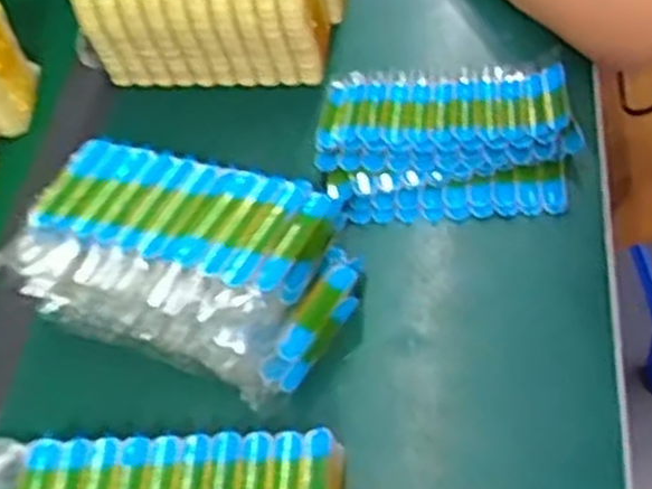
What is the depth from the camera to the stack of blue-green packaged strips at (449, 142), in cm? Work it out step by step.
Edge pixels: (315, 152), (584, 135)
Physical size across the line of sight: about 17.5 cm
Size in the image = sqrt((584 - 315)^2 + (152 - 135)^2) = 270 px
Focal length: about 900 px
Depth = focal length * physical size / size in the image = 900 * 17.5 / 270 = 58.3 cm
